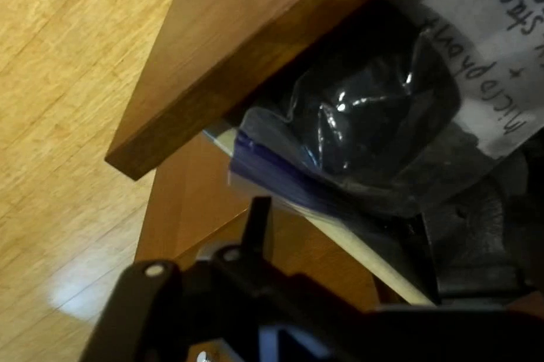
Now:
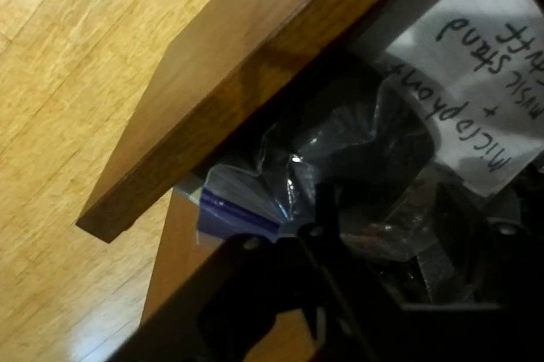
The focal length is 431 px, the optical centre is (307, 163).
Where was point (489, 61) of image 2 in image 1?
[523, 22]
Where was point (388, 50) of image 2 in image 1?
[425, 2]
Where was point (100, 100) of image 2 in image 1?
[87, 44]
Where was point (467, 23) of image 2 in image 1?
out of view
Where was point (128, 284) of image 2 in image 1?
[112, 232]
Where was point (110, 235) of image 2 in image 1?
[138, 172]
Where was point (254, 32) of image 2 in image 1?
out of view
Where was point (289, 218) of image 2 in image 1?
[318, 165]
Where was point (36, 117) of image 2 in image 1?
[19, 57]
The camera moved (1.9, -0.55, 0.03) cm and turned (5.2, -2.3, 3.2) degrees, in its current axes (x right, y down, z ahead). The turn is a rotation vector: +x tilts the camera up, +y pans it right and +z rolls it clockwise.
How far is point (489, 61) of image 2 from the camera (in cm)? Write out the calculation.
Match in image 1: (523, 22)
Lens distortion: small
Corrected for the turn = (523, 22) rotated by (-5.2, 2.3, -3.2) degrees = (532, 50)
Shift in x = 532 - 489 = 43 px
Pixels from centre = 532 - 307 = 225 px
Depth = (focal length · move right - pixels from centre · move ahead) / shift = (431 · 1.9 - 225 · 0.03) / 43 = (818.9 - 6.75) / 43 = 812.15 / 43 = 18.9 cm
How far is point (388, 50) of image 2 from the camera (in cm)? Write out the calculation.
Match in image 1: (425, 2)
Lens distortion: small
Corrected for the turn = (425, 2) rotated by (-5.2, 2.3, -3.2) degrees = (432, 37)
Shift in x = 432 - 388 = 44 px
Pixels from centre = 432 - 307 = 125 px
Depth = (focal length · move right - pixels from centre · move ahead) / shift = (431 · 1.9 - 125 · 0.03) / 44 = (818.9 - 3.75) / 44 = 815.15 / 44 = 18.5 cm
